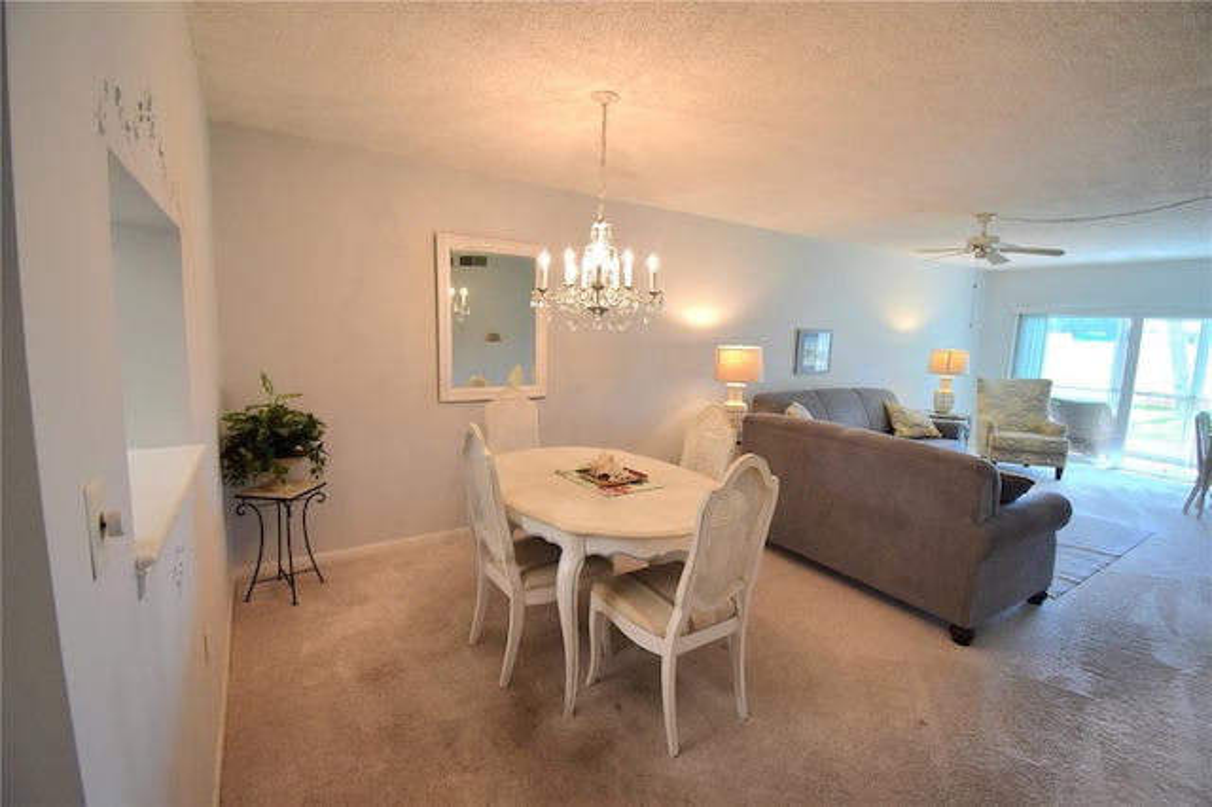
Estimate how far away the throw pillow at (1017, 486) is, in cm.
252.1
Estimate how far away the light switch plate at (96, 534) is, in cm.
68.1
